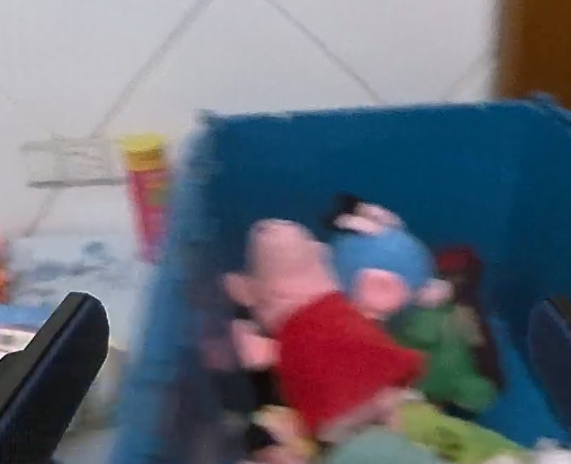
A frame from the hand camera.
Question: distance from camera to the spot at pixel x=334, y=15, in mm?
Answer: Around 758 millimetres

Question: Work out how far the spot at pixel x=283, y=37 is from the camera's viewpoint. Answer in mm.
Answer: Around 773 millimetres

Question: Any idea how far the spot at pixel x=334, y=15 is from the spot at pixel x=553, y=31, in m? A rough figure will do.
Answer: Around 0.35 metres

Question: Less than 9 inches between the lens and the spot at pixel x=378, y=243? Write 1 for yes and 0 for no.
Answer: 0

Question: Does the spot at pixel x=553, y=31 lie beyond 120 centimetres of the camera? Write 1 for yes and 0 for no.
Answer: 0

